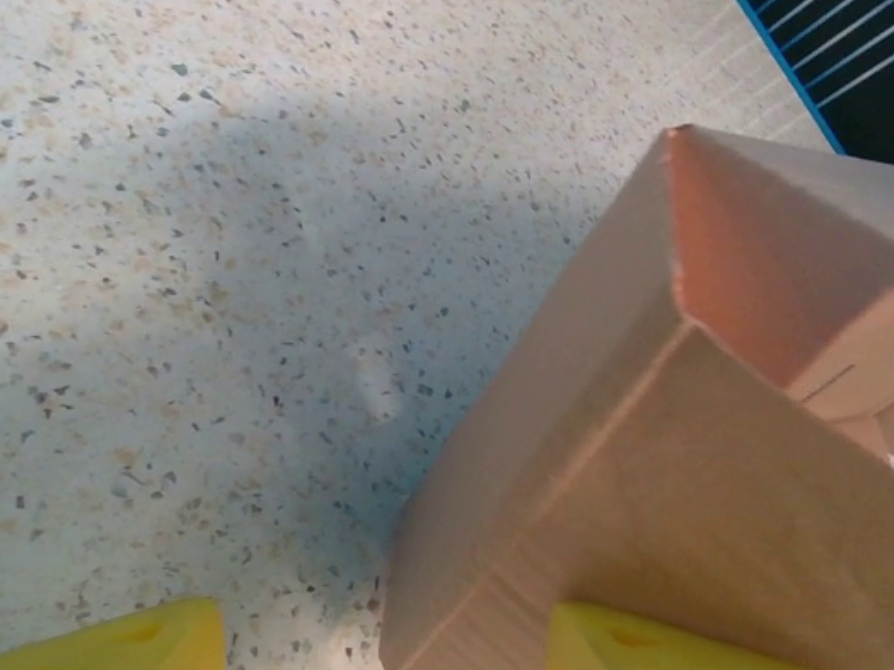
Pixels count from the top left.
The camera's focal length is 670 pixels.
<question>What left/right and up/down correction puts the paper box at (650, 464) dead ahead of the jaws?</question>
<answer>right: 3.0 centimetres, then up: 3.1 centimetres</answer>
